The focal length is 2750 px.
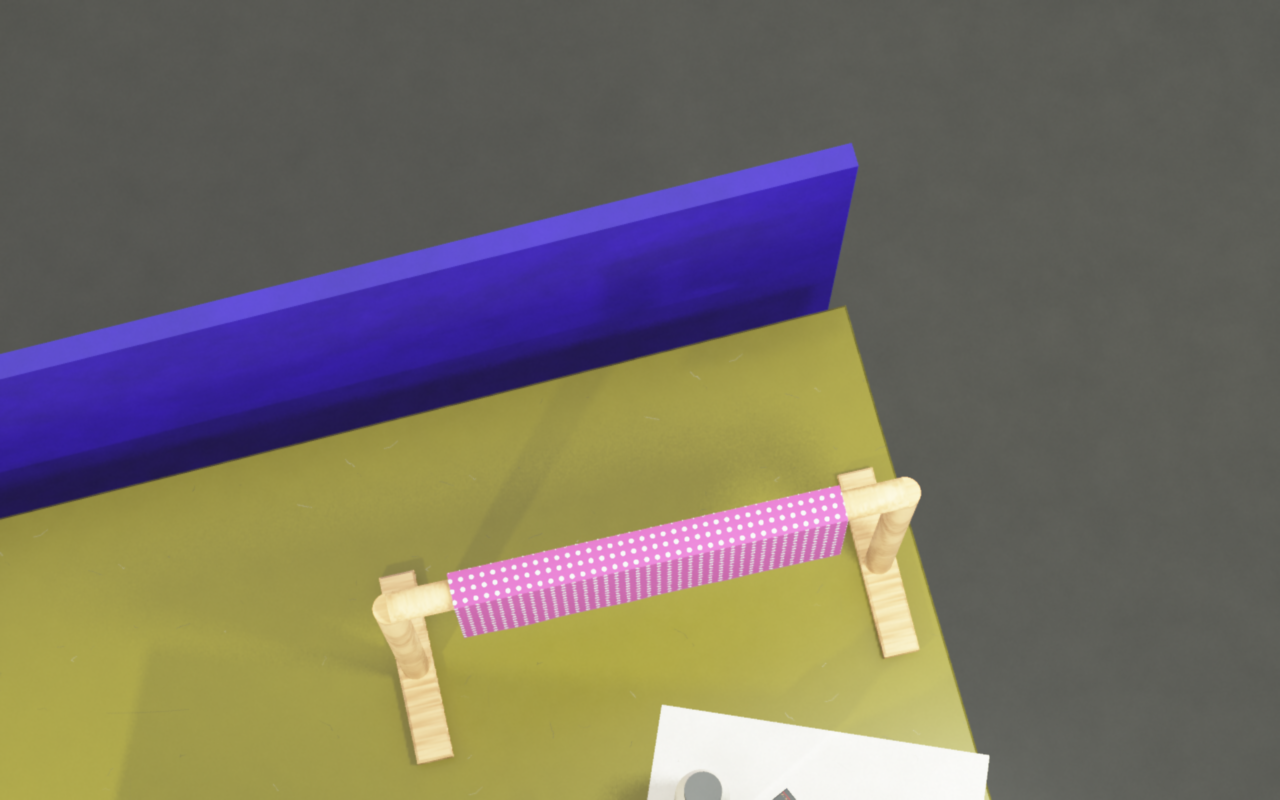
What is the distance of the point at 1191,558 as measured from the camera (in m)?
3.153

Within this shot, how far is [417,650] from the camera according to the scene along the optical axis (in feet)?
7.165

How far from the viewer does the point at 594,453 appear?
7.695 feet

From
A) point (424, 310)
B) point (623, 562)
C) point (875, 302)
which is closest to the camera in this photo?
point (623, 562)

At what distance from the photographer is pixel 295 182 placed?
3277 millimetres

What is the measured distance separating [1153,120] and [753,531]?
1421mm

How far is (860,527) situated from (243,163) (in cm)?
123.3

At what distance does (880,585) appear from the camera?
2302 mm

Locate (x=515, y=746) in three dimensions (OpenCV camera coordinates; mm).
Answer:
(-103, 287, 2279)

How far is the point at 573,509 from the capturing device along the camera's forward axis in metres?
2.333

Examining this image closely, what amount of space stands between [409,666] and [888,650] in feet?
1.305

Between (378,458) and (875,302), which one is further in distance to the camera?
(875,302)

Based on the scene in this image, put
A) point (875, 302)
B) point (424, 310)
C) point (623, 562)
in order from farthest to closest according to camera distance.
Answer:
point (875, 302) → point (424, 310) → point (623, 562)

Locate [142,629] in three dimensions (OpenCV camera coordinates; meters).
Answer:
(-0.417, 0.192, 2.306)

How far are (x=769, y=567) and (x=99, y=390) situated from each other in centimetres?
56.7

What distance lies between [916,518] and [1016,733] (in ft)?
0.885

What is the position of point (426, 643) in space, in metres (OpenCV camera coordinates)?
(-0.177, 0.202, 2.290)

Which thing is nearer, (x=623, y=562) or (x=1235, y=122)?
(x=623, y=562)

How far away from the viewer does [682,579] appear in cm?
211.1

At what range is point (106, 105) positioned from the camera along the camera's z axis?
10.838ft

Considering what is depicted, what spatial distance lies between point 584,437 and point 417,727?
285mm

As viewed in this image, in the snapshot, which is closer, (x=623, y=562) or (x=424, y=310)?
(x=623, y=562)

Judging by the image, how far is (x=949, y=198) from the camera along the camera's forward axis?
3.269 m
